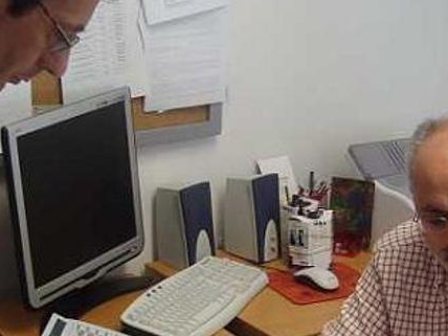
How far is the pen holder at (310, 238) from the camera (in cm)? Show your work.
Edges: (321, 209), (321, 267)
Physical size: about 13.9 cm
Size in pixels = 267 - 209 = 58 px
Focal length: about 920 px
Distance = focal length * physical size / size in pixels = 920 * 13.9 / 58 = 220.5 cm
